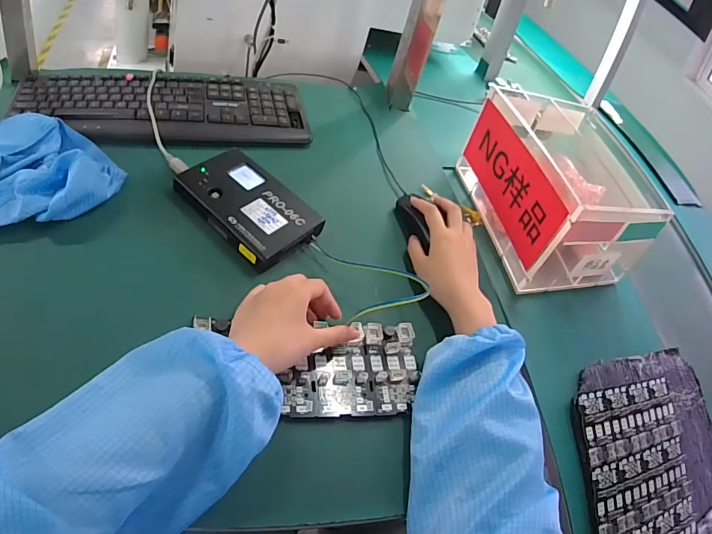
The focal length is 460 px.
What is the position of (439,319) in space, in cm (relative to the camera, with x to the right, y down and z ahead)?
(9.4, 5.7, 50.6)

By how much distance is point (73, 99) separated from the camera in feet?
1.706

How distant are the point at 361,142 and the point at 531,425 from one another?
1.487 feet

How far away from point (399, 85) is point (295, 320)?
49.3 cm

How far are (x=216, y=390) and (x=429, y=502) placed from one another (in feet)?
0.681

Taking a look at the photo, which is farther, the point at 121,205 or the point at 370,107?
the point at 370,107

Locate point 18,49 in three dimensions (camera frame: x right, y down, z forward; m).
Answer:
(-0.475, -0.324, 0.487)

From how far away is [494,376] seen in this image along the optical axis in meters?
0.424

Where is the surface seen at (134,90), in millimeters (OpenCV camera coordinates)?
(-302, -251, 563)

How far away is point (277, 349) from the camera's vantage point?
382mm

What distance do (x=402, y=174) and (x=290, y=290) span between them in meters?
0.313

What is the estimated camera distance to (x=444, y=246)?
525 mm

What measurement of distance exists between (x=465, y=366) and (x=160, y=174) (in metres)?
0.401

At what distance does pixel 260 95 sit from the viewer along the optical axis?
637mm

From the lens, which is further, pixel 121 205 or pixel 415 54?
pixel 415 54

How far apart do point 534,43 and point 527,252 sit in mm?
1074

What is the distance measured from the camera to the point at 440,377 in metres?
0.428

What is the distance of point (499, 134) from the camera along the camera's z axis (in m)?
0.631

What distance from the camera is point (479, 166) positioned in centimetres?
68.6

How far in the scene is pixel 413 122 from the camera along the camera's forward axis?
75.9cm
